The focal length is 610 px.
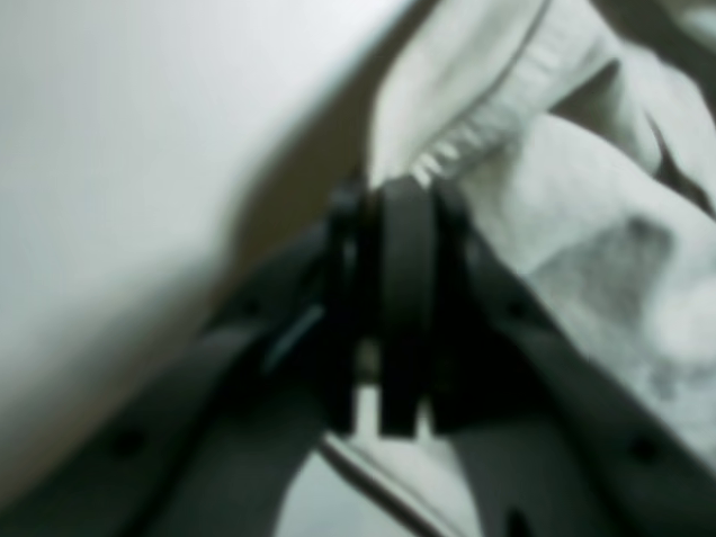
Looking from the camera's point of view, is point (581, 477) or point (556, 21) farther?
point (556, 21)

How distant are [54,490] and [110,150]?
0.083 metres

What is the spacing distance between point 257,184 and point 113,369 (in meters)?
0.049

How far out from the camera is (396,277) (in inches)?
3.75

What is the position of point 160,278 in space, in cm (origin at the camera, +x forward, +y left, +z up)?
(12.9, 4.1, -0.2)

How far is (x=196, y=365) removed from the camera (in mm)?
77

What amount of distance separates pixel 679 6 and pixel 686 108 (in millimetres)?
26

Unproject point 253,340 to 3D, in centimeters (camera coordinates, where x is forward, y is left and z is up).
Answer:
(8.1, 1.3, -0.9)

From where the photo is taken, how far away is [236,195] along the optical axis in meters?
0.135

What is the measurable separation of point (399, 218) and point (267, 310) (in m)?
0.028

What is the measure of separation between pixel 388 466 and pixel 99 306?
0.244 feet

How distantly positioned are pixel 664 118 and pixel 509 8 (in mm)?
52

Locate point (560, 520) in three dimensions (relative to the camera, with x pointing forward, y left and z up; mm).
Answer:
(68, -23, -28)

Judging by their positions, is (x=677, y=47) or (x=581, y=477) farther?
(x=677, y=47)

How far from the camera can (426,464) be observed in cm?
15.0

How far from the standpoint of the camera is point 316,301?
3.53 inches

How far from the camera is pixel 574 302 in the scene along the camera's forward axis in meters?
0.138

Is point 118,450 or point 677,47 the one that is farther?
point 677,47

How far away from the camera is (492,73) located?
0.439 feet

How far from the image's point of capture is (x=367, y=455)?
145mm

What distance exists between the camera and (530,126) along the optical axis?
0.137 metres
